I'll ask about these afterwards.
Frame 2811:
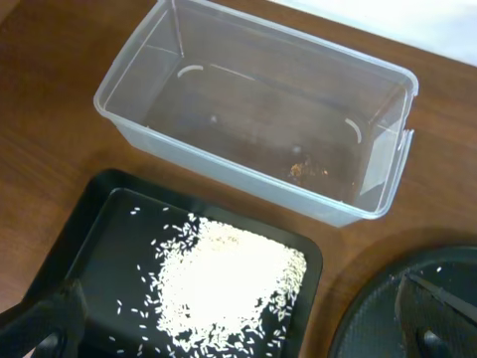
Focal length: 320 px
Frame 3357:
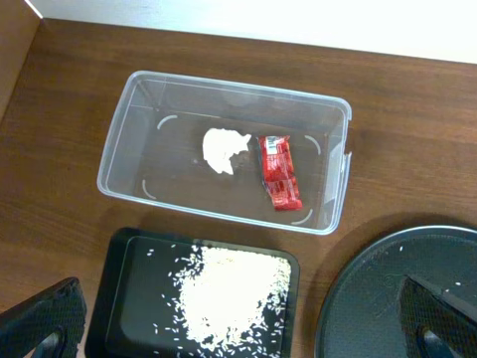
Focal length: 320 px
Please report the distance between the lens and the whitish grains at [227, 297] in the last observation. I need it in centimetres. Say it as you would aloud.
forty-seven centimetres
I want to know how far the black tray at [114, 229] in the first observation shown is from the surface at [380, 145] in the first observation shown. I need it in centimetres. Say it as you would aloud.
thirty-three centimetres
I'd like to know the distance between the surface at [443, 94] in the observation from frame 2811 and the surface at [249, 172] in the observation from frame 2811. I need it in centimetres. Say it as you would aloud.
thirty-six centimetres
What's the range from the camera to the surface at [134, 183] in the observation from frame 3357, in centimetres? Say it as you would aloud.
fifty-two centimetres
